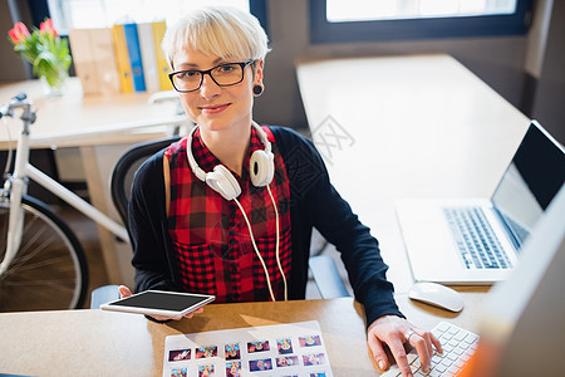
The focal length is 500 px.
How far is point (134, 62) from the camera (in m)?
2.33
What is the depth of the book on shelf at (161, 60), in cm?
235.2
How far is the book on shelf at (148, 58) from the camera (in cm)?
234.6
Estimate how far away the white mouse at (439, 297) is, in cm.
102.3
